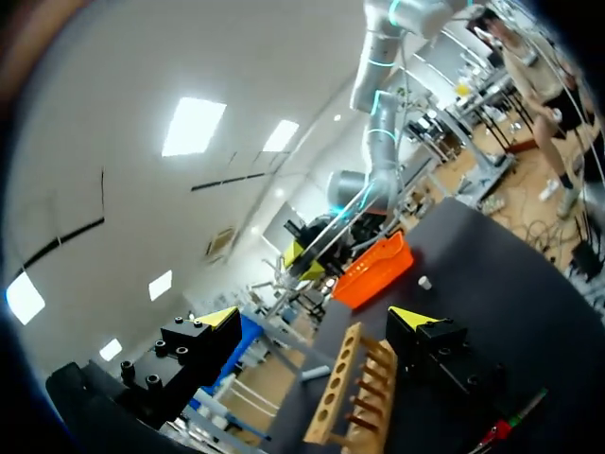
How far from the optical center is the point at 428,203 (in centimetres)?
206.6

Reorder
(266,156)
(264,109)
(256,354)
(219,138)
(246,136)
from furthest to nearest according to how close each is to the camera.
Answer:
(256,354) > (266,156) > (246,136) > (264,109) > (219,138)

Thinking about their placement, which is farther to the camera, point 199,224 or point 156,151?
point 199,224

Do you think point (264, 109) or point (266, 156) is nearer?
point (264, 109)

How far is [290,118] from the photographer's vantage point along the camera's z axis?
2.838 meters

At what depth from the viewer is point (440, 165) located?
3.948 m

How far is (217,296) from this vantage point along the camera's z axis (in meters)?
4.549

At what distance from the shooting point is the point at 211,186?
2586mm

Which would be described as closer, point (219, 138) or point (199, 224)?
point (219, 138)

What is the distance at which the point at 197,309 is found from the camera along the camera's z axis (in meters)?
4.073

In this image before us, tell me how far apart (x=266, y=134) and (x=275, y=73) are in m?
1.066

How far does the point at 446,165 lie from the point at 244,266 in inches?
232.21

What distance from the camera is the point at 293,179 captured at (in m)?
5.009

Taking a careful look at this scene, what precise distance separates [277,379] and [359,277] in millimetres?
2897

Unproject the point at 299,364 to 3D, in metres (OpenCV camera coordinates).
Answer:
(-0.190, 1.808, 2.434)

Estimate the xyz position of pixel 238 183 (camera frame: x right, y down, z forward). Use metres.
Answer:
(-1.265, -0.923, 3.196)

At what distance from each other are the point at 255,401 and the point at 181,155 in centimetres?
356.7

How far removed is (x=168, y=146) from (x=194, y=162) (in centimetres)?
56.1

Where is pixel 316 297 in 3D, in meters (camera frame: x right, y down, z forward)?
(0.059, 0.988, 3.183)

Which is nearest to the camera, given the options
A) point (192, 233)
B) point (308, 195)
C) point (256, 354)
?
point (192, 233)

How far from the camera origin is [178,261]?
3138 mm

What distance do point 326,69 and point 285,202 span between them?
12.666 ft

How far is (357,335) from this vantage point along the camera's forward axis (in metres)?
0.323
